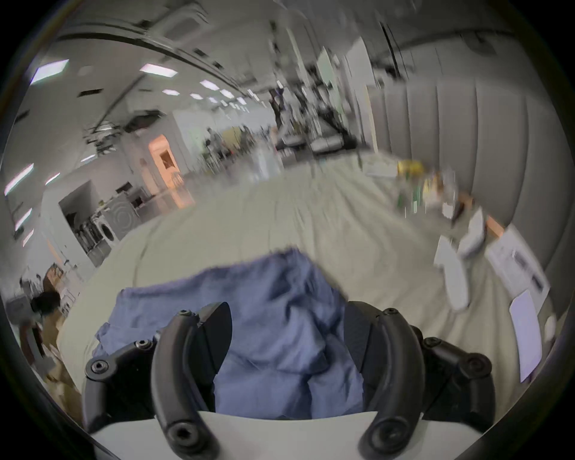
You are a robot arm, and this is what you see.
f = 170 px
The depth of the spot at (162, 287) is 13.9 inches.
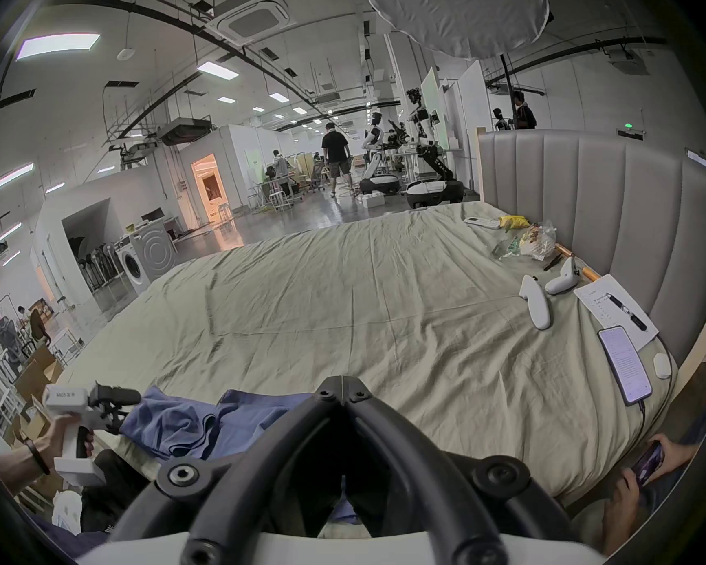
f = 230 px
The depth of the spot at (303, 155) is 244.4 inches.
